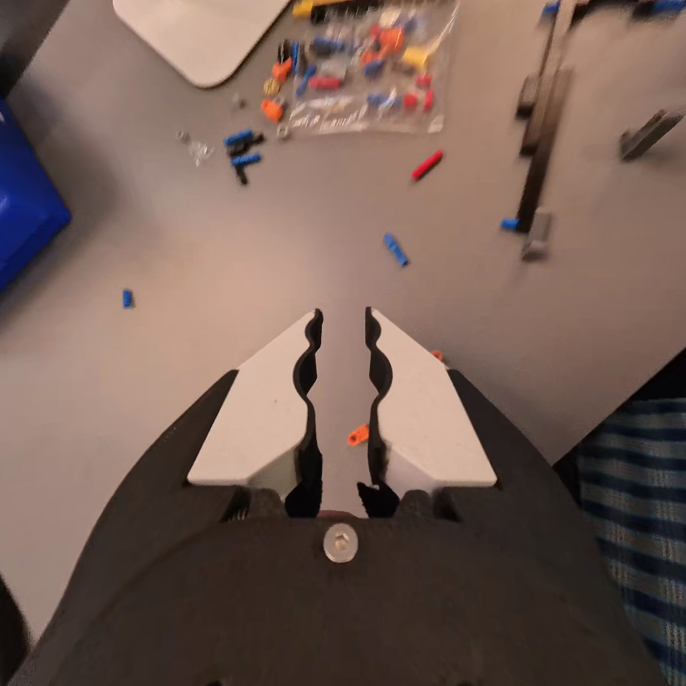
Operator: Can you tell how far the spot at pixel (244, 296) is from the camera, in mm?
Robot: 221 millimeters.
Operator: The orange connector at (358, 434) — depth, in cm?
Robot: Somewhere near 18.9 centimeters.
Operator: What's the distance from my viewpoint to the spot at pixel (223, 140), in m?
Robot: The camera is 0.232 meters from the spot at pixel (223, 140).
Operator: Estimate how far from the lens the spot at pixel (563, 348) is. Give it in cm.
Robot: About 17.1 centimeters from the camera.
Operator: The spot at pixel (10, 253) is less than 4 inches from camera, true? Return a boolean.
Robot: false
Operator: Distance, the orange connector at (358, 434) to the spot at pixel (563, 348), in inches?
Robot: approx 5.3 inches
